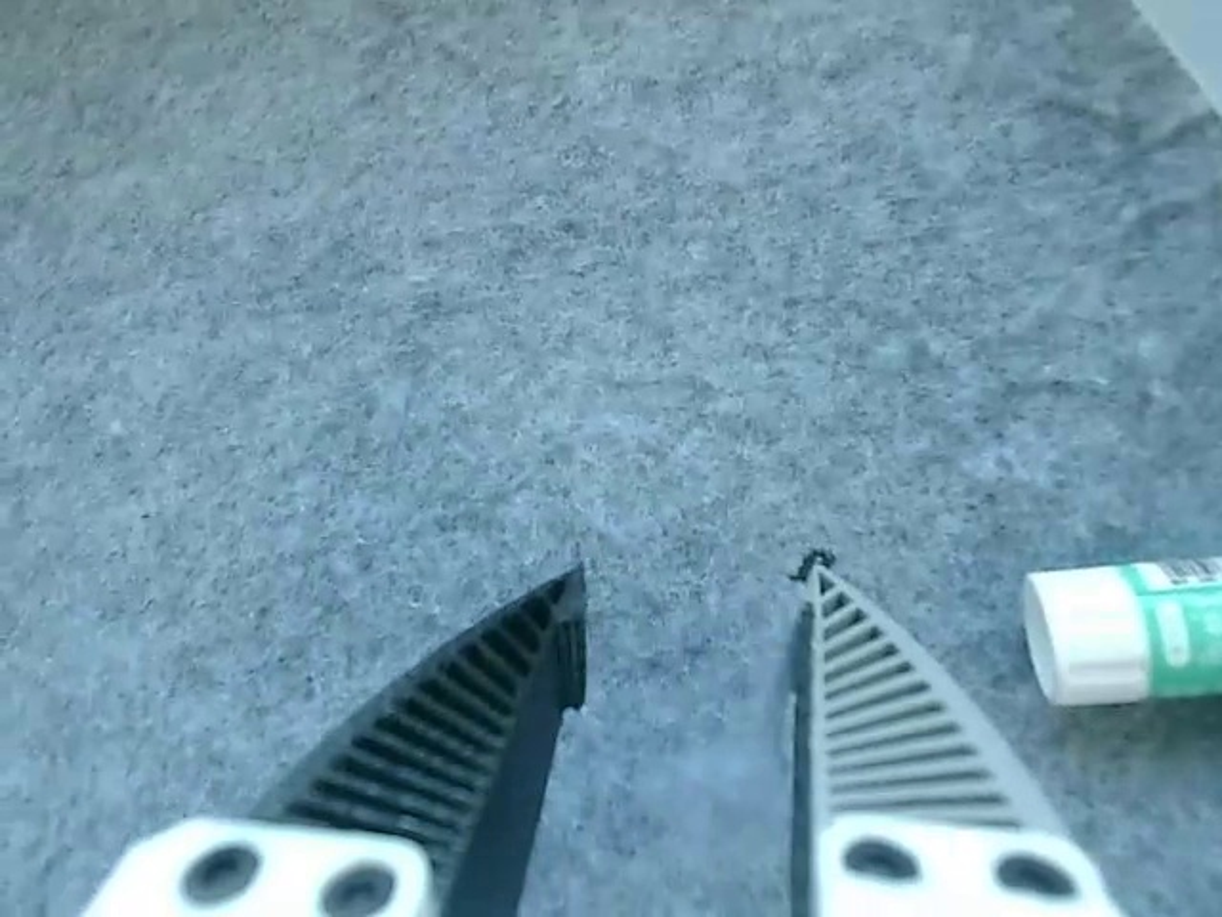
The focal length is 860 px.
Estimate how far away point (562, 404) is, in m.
0.179
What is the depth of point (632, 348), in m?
0.178
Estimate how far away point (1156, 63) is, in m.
0.165
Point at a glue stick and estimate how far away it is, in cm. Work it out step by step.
Position in the image: (1127, 633)
Endpoints: (1120, 566), (1131, 701)
Size in the image = sqrt((1131 - 1120)^2 + (701 - 566)^2) = 135 px
Real size ≈ 1.9 cm
Depth = focal length * real size / size in the image = 860 * 1.9 / 135 = 12.1 cm
